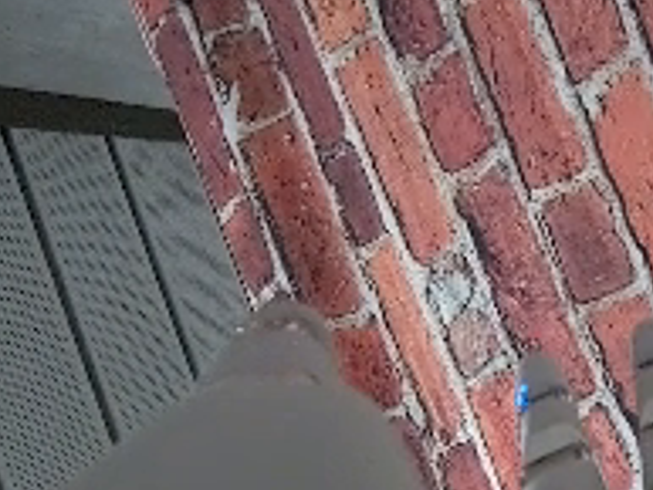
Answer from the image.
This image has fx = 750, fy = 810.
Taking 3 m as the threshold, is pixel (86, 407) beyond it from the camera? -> No
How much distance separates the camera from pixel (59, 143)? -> Roughly 1.718 m
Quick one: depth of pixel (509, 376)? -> Roughly 0.627 m
